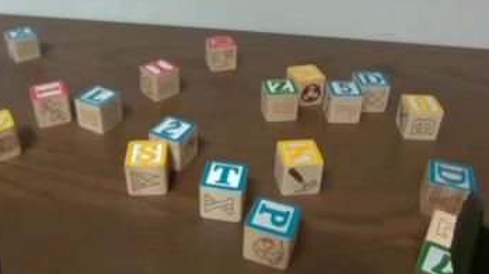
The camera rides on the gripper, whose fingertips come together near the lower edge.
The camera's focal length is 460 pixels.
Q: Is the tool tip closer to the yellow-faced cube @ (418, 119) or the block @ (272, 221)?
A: the block
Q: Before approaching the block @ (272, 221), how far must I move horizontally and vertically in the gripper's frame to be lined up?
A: 1.2 inches right and 4.4 inches down
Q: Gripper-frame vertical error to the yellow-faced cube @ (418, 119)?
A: 4.3 inches down
